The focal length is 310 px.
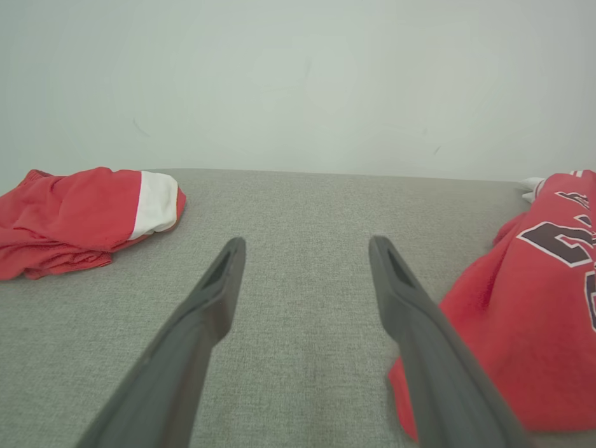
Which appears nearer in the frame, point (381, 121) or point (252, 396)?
point (252, 396)

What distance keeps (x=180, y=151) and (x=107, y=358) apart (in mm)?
492

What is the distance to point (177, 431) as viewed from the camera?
0.200 feet

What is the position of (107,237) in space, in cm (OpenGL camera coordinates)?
(-16.2, -1.1, -26.1)

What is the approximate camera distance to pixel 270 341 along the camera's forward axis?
0.207 m

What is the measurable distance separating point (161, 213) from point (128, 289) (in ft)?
0.269

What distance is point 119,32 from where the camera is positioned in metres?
0.525

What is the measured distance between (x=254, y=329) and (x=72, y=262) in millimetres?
171

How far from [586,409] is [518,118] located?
1.936 ft

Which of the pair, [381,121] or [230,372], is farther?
[381,121]

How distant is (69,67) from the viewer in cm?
54.8

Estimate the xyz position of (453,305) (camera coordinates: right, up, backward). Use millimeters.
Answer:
(106, -55, -203)

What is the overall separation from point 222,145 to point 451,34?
0.454 m

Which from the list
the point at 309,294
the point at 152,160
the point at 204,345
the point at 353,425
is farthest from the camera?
the point at 152,160

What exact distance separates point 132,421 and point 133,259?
25.1 centimetres

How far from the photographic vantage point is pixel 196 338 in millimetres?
73

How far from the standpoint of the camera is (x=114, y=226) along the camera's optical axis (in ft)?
0.880

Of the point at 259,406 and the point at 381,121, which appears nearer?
the point at 259,406

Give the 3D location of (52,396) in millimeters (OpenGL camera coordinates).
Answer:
(-147, -102, -174)

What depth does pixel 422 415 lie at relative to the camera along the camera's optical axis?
0.063 metres

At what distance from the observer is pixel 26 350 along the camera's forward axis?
199 millimetres

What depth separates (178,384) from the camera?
6.3 cm

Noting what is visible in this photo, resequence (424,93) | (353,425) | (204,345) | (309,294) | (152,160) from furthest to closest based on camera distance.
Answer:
(152,160), (424,93), (309,294), (353,425), (204,345)
